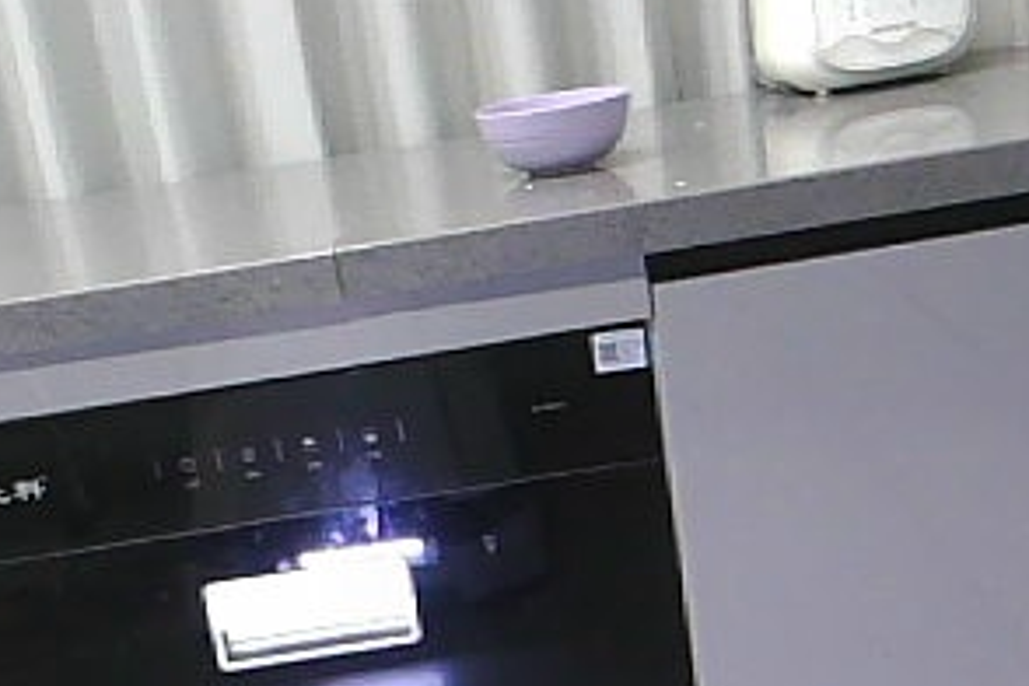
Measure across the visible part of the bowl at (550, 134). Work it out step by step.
True size ≈ 11.9 cm
Edges: (488, 145), (629, 121)
Size in the image = √((629 − 488)² + (145 − 121)²) = 143 px
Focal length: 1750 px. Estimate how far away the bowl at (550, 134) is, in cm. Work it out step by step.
Depth = focal length × true size ÷ size in the image = 1750 × 11.9 ÷ 143 = 145.6 cm
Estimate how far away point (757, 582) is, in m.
1.405
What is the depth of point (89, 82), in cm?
190.0
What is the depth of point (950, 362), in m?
1.343
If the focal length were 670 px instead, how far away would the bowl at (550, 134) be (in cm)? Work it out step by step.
Depth = focal length × true size ÷ size in the image = 670 × 11.9 ÷ 143 = 55.8 cm
